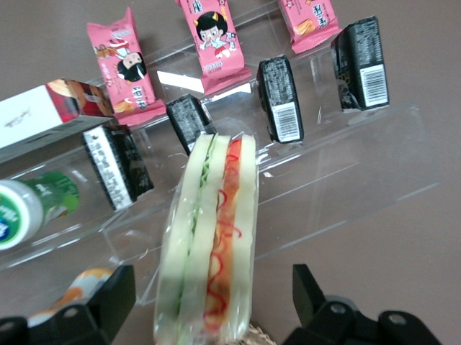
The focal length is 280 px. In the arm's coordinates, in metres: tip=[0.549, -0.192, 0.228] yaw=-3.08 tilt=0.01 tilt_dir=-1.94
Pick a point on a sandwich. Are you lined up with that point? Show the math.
Sandwich: at (213, 244)
Spot straight below the gripper: (216, 265)
Gap right in the image ≈ -0.003 m
Gap up in the image ≈ 0.008 m
Image right, in the arm's axes = (cos(yaw), sin(yaw)) = (cos(-3.08), sin(-3.08)) = (-0.998, -0.062)
Image up, in the arm's axes = (-sin(yaw), cos(yaw)) = (0.062, -0.998)
Move = gap right × image right + gap up × image up = -0.003 × (-0.998, -0.062) + 0.008 × (0.062, -0.998) = (0.003, -0.008) m
New position = tip + move = (0.549, -0.192) + (0.003, -0.008) = (0.552, -0.200) m
Length of the move = √(0.003² + (-0.008)²) = 0.009 m
Lined up (within 0.02 m)? 0.009 < 0.02, so yes
